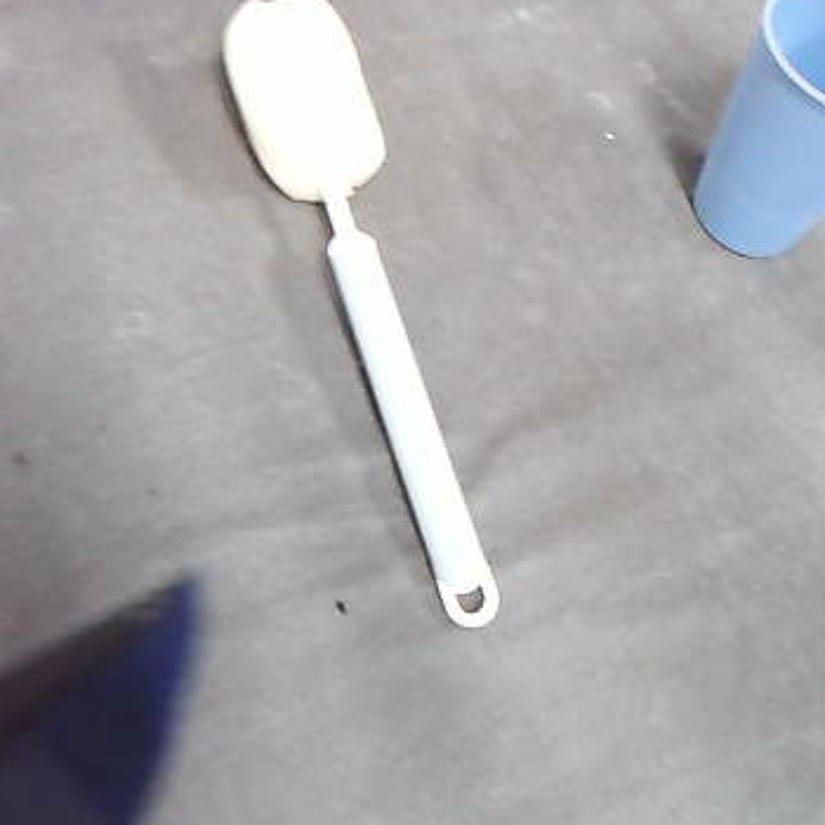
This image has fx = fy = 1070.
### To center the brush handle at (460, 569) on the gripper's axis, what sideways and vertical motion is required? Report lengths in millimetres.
The in-plane displacement from the gripper axis to the brush handle at (460, 569) amounts to 28mm to the left and 122mm down.

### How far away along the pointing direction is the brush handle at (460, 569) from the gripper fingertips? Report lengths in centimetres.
22.3cm.

